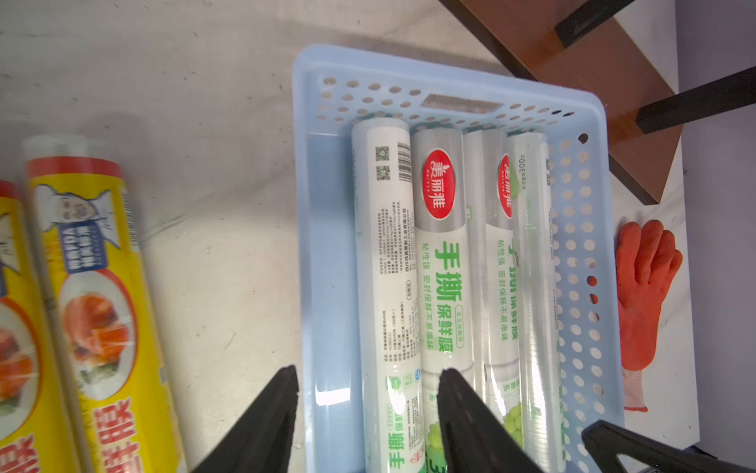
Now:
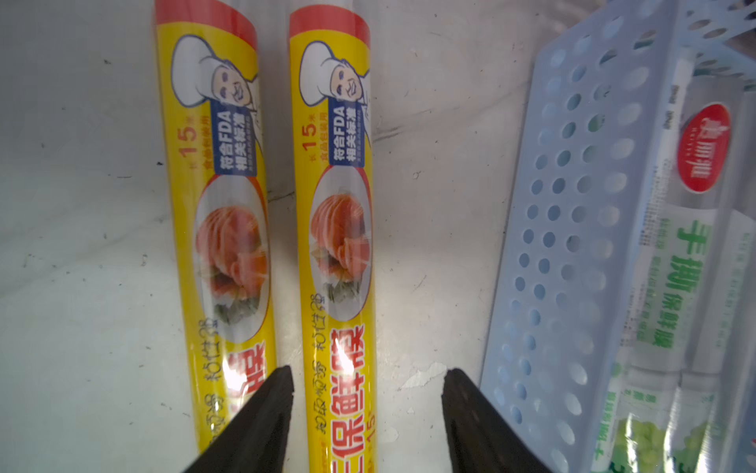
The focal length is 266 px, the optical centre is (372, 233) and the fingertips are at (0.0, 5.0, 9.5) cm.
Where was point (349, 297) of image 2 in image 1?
[106, 377]
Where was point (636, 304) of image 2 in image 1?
[399, 322]
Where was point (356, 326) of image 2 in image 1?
[119, 401]
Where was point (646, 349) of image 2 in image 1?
[436, 355]
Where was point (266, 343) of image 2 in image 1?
[38, 433]
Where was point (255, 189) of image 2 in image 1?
[6, 306]
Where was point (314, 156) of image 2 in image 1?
[54, 270]
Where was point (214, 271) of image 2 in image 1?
out of view
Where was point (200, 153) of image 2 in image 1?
out of view
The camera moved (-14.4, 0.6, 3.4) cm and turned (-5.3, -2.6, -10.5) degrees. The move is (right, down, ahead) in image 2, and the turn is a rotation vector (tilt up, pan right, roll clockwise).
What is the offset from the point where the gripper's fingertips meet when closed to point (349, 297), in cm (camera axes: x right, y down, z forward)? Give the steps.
In image 1: (106, 377)
Lens distortion: small
Without the rotation = (106, 377) rotated by (5.3, 2.6, 10.5) degrees = (120, 296)
Parallax in x = 120 − 349 = -229 px
Pixels from centre = 120 − 372 = -252 px
Depth = (focal length × move right − pixels from centre × move ahead) / parallax = (266 × (-14.4) − (-252) × 3.4) / (-229) = (-3830.4 − (-856.8)) / (-229) = -2973.6 / (-229) = 13.0 cm
Right of the camera ≈ -1.1 cm
Down from the camera ≈ 2.9 cm
Offset = (right, down, depth) − fingertips = (-1.1, 2.9, 13.0) − (0.0, 5.0, 9.5) = (-1.1, -2.1, 3.5) cm
Between the fingers? no
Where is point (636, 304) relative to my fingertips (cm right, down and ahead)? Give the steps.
In image 1: (399, 322)
Lens distortion: small
Without the rotation = (399, 322) rotated by (5.3, 2.6, 10.5) degrees = (396, 300)
Parallax in x = 396 − 636 = -240 px
Pixels from centre = 396 − 372 = 24 px
Depth = (focal length × move right − pixels from centre × move ahead) / parallax = (266 × (-14.4) − 24 × 3.4) / (-240) = (-3830.4 − 81.6) / (-240) = -3912 / (-240) = 16.3 cm
Right of the camera ≈ 16.3 cm
Down from the camera ≈ 4.1 cm
Offset = (right, down, depth) − fingertips = (16.3, 4.1, 16.3) − (0.0, 5.0, 9.5) = (16.3, -0.9, 6.8) cm
Between the fingers? no
